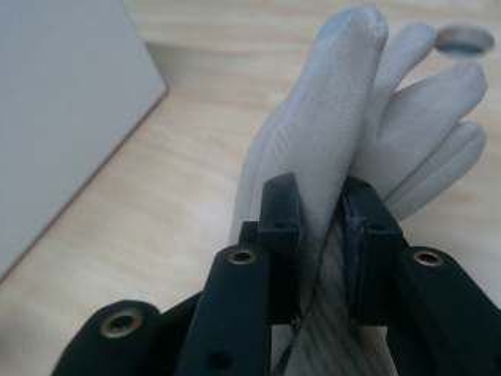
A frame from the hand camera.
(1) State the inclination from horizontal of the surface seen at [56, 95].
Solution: 90°
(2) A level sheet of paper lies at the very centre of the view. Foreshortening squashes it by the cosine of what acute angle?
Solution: 39°
